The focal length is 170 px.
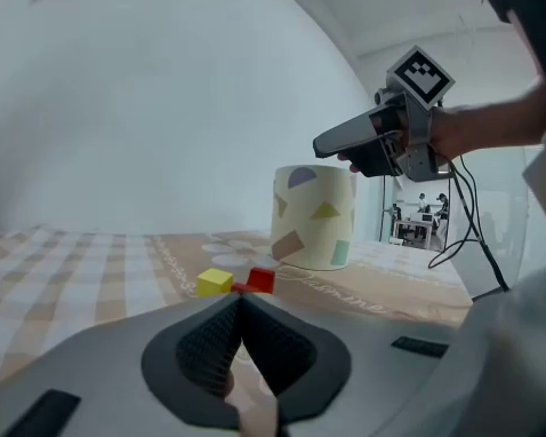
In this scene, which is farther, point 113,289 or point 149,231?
point 149,231

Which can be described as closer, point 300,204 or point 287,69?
point 300,204

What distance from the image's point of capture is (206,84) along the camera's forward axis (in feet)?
1.46

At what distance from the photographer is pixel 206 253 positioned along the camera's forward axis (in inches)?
13.15

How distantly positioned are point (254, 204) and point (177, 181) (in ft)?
0.98

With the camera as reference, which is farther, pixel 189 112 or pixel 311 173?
pixel 189 112

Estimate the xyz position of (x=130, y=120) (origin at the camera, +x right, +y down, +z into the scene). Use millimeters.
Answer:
(-363, -252, 310)

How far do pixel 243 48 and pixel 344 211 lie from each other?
0.77 meters

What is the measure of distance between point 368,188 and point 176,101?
220.0cm

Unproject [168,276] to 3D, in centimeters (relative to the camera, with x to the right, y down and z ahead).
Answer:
(-14.5, 8.6, 21.2)

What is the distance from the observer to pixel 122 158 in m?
0.32

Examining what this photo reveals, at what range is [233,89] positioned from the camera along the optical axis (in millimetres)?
522

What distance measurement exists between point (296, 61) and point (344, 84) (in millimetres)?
834

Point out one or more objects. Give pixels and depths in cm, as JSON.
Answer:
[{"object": "yellow block", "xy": [216, 280], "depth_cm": 16.9}]

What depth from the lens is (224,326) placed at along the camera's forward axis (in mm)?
84

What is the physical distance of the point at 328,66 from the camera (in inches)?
43.39

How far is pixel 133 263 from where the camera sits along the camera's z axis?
0.22 m

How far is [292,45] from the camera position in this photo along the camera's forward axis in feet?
2.49
